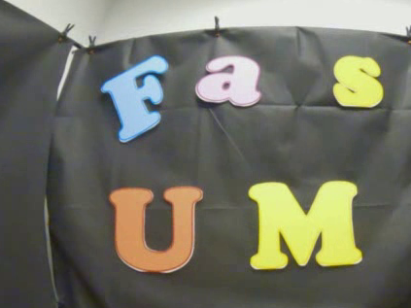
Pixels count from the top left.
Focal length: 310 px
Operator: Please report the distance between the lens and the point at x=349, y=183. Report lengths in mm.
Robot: 914 mm
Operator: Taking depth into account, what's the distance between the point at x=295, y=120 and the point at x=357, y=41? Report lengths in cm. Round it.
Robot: 52 cm
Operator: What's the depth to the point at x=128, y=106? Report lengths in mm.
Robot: 1159 mm
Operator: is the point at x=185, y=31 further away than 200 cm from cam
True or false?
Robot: false
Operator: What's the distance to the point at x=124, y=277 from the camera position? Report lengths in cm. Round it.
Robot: 94 cm
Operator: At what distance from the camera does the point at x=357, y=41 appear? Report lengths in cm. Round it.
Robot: 110 cm
